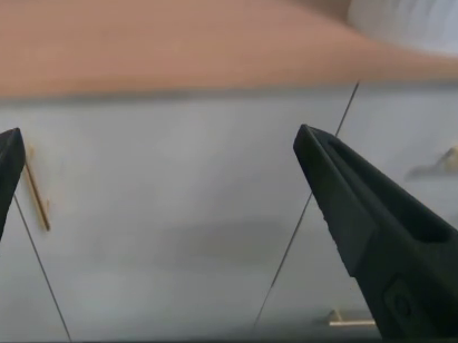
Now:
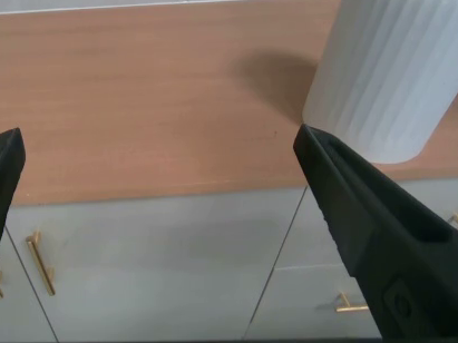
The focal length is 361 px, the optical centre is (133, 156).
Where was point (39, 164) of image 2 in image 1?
[33, 53]
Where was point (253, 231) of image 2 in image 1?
[290, 151]
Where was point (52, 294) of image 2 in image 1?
[47, 230]
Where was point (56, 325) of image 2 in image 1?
[53, 281]
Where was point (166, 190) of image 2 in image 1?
[187, 75]
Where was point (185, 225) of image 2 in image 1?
[208, 136]
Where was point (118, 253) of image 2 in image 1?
[126, 177]
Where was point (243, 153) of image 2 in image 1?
[281, 44]
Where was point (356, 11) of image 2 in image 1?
out of view
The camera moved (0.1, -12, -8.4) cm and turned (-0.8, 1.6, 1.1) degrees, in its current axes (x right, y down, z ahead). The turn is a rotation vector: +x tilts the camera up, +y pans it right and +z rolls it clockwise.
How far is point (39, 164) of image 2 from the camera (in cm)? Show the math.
Match in image 1: (33, 53)
Lens distortion: small
Without the rotation = (33, 53) rotated by (0.8, -1.6, -1.1) degrees = (20, 49)
Shift in y = 49 - 164 = -115 px
Pixels from centre = 49 - 156 = -107 px
Depth = (focal length * move down - pixels from centre * move ahead) / shift = (361 * (-12) - (-107) * (-8.4)) / (-115) = (-4332 - 898.8) / (-115) = -5230.8 / (-115) = 45.5 cm
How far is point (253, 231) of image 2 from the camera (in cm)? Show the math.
Match in image 1: (290, 151)
Lens distortion: small
Without the rotation = (290, 151) rotated by (0.8, -1.6, -1.1) degrees = (278, 143)
Shift in y = 143 - 231 = -88 px
Pixels from centre = 143 - 156 = -13 px
Depth = (focal length * move down - pixels from centre * move ahead) / shift = (361 * (-12) - (-13) * (-8.4)) / (-88) = (-4332 - 109.2) / (-88) = -4441.2 / (-88) = 50.5 cm
